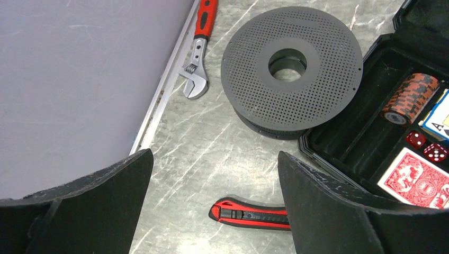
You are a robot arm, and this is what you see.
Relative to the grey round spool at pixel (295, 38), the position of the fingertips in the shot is lower.
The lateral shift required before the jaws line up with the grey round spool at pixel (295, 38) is 110mm right.
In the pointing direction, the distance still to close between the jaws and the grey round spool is 239mm.
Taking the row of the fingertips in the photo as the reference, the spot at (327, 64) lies above it.
